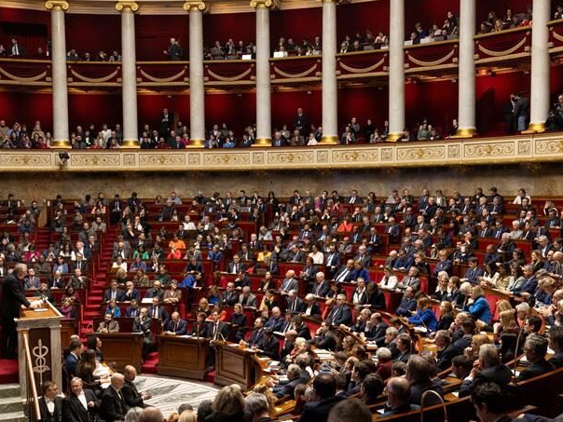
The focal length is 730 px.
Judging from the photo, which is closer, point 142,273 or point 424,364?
point 424,364

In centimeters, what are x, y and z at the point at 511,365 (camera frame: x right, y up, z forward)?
(242, -163, 773)

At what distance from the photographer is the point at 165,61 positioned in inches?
1097

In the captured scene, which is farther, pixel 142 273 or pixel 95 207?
pixel 95 207

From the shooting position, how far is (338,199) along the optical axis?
22.0 m

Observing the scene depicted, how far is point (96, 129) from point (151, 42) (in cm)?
416

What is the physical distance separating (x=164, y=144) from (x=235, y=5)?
6111mm

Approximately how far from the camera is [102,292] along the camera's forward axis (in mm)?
17907

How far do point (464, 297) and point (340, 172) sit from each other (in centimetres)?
1294

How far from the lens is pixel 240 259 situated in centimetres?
1872

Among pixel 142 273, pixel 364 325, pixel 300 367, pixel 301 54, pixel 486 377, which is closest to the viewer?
pixel 486 377

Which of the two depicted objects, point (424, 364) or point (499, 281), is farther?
point (499, 281)

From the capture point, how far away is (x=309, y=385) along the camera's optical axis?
7981mm

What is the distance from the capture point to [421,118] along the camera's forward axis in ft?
89.6

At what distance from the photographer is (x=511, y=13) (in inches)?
923

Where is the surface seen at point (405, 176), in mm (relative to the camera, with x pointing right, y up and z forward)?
(4013, 1113, 23582)

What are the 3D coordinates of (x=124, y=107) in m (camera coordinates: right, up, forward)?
(-5.78, 3.81, 26.85)

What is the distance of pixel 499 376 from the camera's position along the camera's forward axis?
590 centimetres

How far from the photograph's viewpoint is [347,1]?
87.9 ft

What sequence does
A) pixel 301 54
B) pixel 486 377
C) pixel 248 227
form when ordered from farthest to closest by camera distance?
pixel 301 54, pixel 248 227, pixel 486 377

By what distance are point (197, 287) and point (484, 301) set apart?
8.22 m

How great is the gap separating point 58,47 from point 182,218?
27.4 ft

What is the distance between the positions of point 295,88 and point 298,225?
9417 mm
